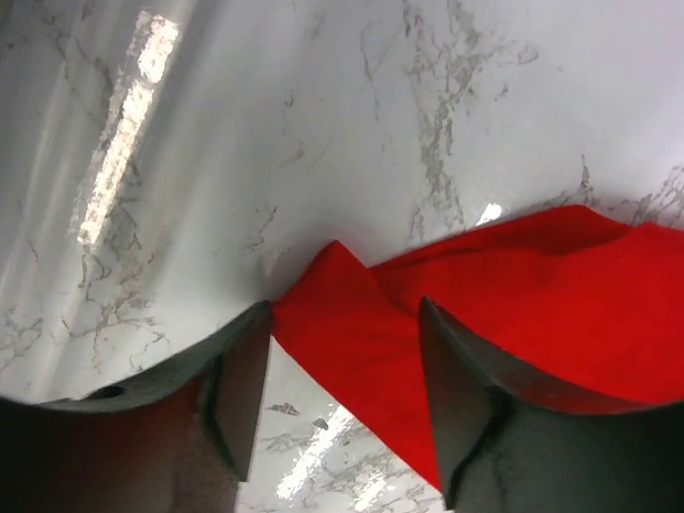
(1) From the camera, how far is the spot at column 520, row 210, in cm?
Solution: I'd estimate 15.4 cm.
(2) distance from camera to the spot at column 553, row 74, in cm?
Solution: I'd say 13.1 cm.
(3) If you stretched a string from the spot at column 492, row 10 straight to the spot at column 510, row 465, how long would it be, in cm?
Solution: I get 11.6 cm.
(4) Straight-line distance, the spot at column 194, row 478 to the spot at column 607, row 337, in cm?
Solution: Looks like 18.6 cm.
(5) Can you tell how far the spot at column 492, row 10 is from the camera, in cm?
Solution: It's 12.0 cm away.
